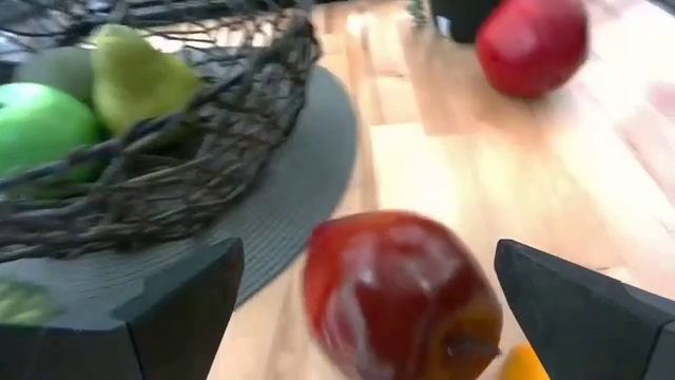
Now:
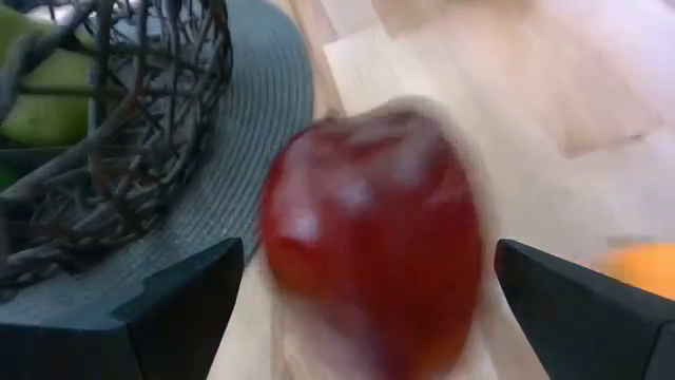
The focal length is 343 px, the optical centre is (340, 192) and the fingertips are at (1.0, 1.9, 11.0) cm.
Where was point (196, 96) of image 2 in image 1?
[261, 139]
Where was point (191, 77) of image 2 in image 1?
[260, 123]
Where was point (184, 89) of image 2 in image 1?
[251, 131]
